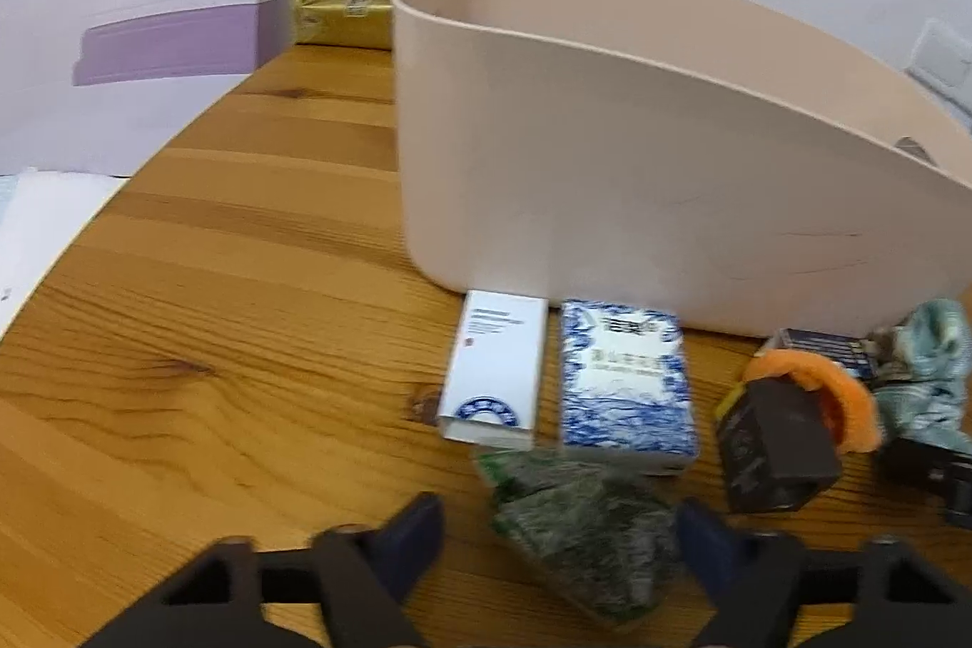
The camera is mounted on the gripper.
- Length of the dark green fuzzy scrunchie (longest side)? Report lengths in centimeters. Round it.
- 6 centimetres
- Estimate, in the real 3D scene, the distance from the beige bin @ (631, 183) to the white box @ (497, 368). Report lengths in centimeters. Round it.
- 8 centimetres
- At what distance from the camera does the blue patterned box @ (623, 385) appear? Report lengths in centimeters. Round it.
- 18 centimetres
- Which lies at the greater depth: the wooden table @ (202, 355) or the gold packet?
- The gold packet
